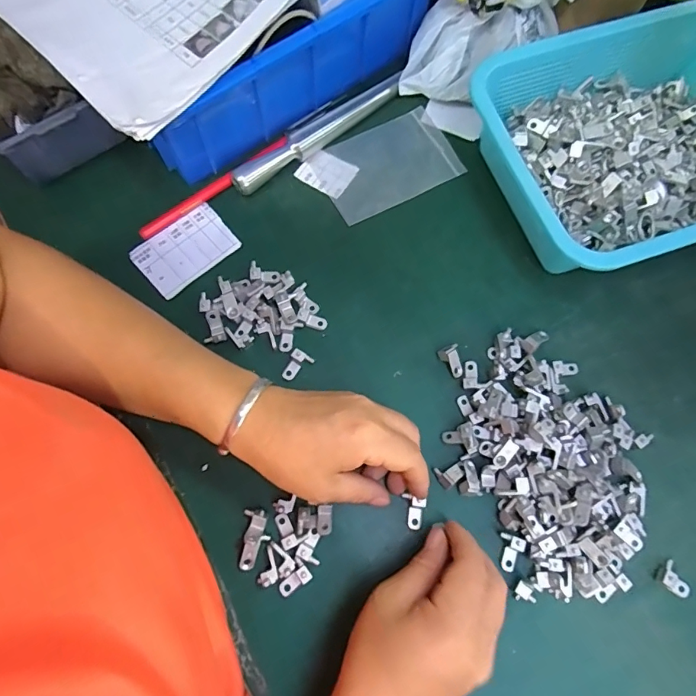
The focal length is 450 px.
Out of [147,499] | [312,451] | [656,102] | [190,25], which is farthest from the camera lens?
[656,102]

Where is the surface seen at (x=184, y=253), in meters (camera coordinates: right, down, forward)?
(-0.137, -0.079, 0.377)

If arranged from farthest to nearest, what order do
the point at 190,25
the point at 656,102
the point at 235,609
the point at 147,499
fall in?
the point at 656,102
the point at 190,25
the point at 235,609
the point at 147,499

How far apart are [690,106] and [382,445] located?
0.427m

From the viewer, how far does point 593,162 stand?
1.095ft

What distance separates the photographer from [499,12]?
370 millimetres

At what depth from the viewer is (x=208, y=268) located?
1.213 ft

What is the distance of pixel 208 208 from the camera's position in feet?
1.279

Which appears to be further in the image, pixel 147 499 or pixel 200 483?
pixel 200 483

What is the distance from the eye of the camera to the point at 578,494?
12.15 inches

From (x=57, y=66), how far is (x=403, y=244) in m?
0.284

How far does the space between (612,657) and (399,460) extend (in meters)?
0.198

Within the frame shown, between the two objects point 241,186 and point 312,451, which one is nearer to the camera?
point 312,451

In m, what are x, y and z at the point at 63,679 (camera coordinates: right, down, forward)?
(-0.098, 0.114, 0.156)

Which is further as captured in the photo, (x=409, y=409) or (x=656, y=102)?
(x=656, y=102)

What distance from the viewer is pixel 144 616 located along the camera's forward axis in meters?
0.196

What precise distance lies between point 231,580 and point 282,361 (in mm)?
155

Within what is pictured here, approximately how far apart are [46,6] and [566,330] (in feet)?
1.542

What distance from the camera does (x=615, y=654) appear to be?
0.297 m

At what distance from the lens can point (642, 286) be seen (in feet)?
1.260

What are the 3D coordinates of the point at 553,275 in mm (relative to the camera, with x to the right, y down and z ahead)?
(172, -61, 377)

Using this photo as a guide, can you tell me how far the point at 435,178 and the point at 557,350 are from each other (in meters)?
0.183

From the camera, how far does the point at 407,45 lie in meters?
0.415
